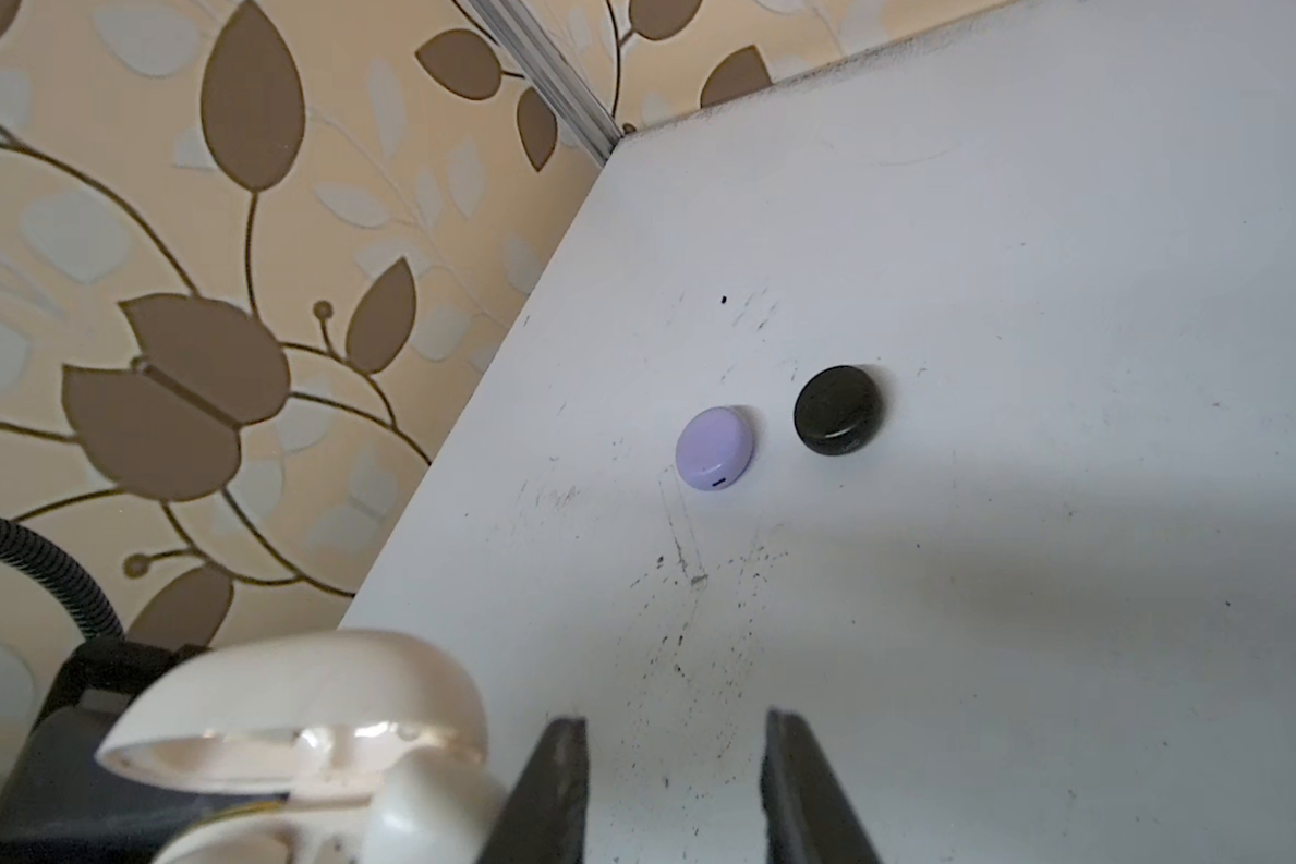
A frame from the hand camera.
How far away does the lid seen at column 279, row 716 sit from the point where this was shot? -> 9.3 cm
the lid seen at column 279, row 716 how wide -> 2.1 cm
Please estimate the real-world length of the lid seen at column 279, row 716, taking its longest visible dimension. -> 5.4 cm
